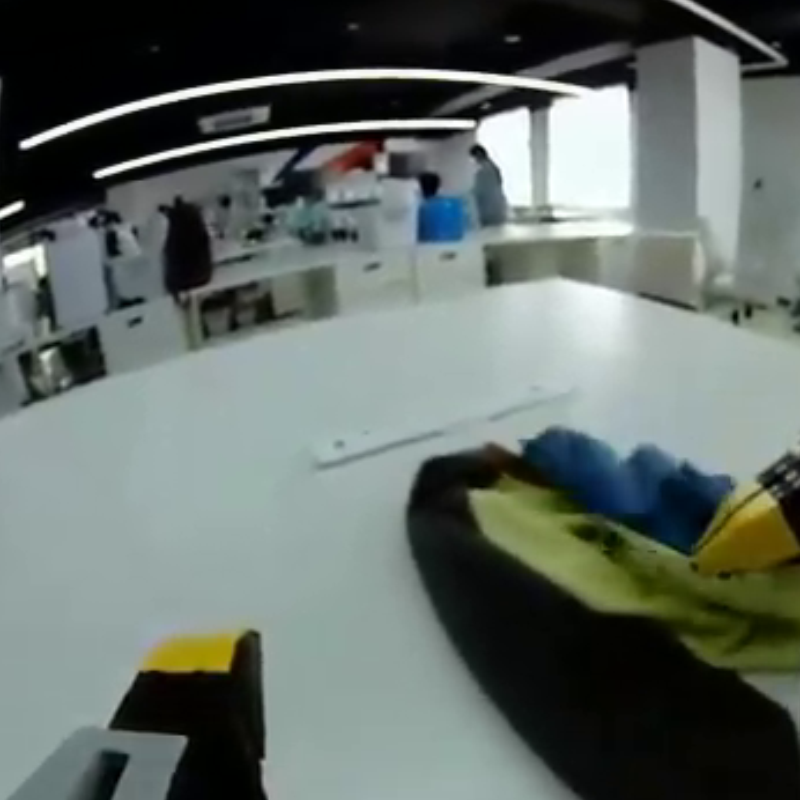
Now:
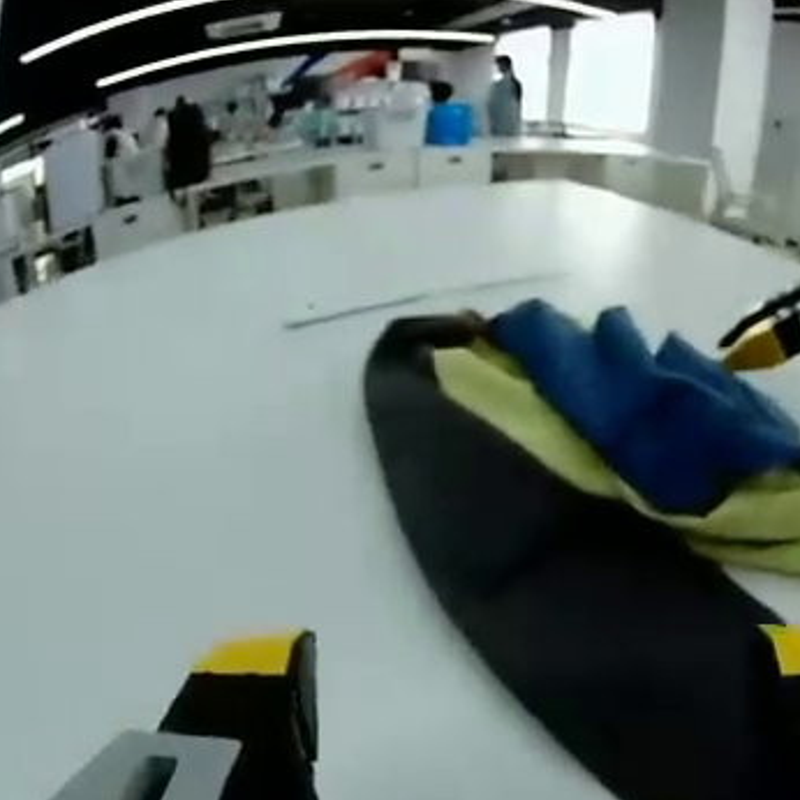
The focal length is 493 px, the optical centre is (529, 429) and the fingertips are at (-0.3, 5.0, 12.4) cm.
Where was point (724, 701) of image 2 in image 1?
[761, 767]
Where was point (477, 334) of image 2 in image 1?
[504, 469]
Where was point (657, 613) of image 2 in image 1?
[687, 723]
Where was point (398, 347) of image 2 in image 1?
[434, 490]
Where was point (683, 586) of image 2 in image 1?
[710, 694]
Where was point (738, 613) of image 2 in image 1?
[762, 714]
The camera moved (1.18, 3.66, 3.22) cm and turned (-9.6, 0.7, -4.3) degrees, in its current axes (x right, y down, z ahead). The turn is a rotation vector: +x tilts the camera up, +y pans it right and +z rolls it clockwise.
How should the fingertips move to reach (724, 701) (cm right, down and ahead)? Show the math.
Same point in image 1: (761, 767)
Lens distortion: too large to triangulate
Estimated depth ≈ 13.2 cm
Right of the camera ≈ 6.3 cm
Down from the camera ≈ 8.8 cm
Offset = (right, down, depth) − fingertips = (6.3, 8.8, 13.2) − (-0.3, 5.0, 12.4) = (6.6, 3.8, 0.8) cm
Would closing now pinch that exact spot? no
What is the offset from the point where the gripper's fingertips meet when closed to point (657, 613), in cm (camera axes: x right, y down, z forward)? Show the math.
Same point in image 1: (687, 723)
Lens distortion: too large to triangulate
Estimated depth ≈ 16.5 cm
Right of the camera ≈ 4.6 cm
Down from the camera ≈ 6.7 cm
Offset = (right, down, depth) − fingertips = (4.6, 6.7, 16.5) − (-0.3, 5.0, 12.4) = (4.9, 1.7, 4.1) cm
Would closing now pinch that exact spot? no
